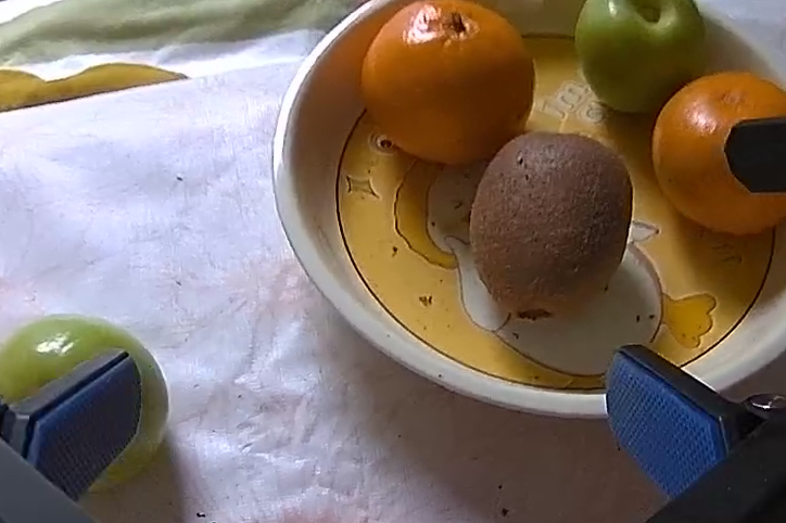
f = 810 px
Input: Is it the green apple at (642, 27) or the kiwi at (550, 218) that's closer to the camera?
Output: kiwi
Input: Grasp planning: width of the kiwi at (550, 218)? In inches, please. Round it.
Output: 2
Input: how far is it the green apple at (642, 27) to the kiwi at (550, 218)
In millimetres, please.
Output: 92
